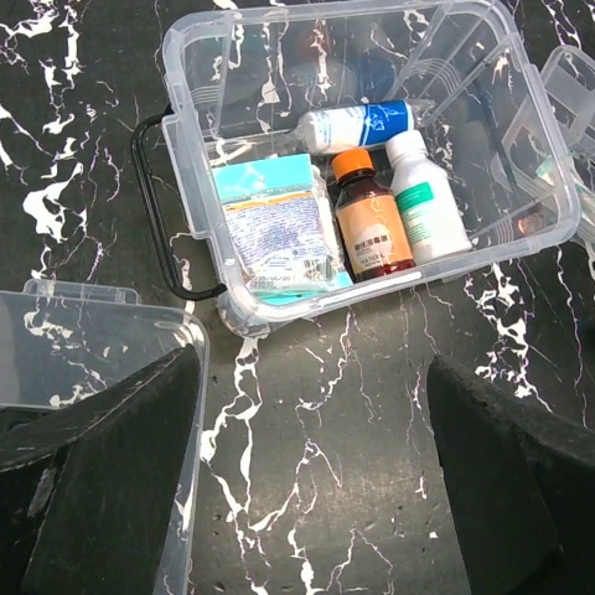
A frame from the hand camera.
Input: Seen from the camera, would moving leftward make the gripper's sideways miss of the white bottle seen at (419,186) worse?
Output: yes
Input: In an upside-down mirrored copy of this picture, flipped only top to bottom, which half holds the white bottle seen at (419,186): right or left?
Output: right
